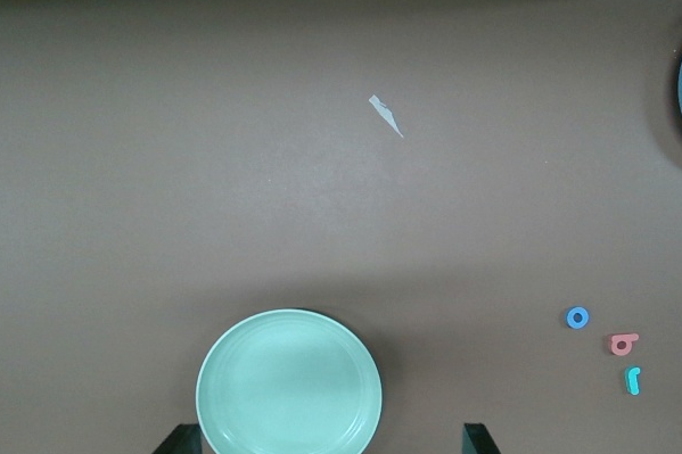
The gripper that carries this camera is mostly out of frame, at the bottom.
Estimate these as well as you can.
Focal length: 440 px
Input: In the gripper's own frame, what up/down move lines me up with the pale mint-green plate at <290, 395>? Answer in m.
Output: Down by 0.110 m
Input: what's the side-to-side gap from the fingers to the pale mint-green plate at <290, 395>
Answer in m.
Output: Left by 0.069 m
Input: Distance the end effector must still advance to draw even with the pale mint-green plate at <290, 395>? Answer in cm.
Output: 32.0 cm
